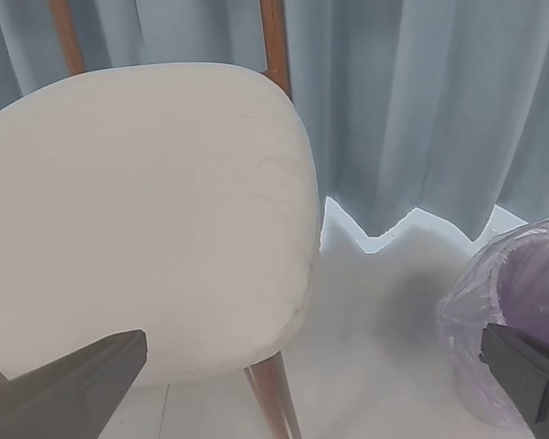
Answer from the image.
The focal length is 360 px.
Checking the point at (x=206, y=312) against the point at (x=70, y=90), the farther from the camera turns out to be the point at (x=70, y=90).
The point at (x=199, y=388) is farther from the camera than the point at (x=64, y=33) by 143 mm.
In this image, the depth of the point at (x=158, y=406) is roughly 548 mm.
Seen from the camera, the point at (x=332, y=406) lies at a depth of 534 mm.
